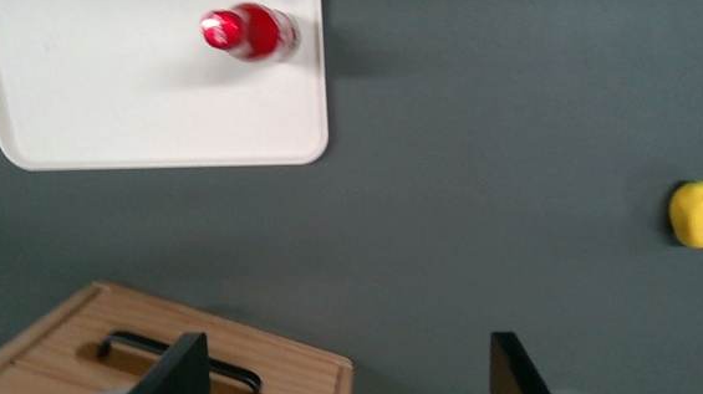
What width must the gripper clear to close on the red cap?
3.0 cm
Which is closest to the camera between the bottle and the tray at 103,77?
The bottle
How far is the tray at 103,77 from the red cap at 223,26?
26.5 cm
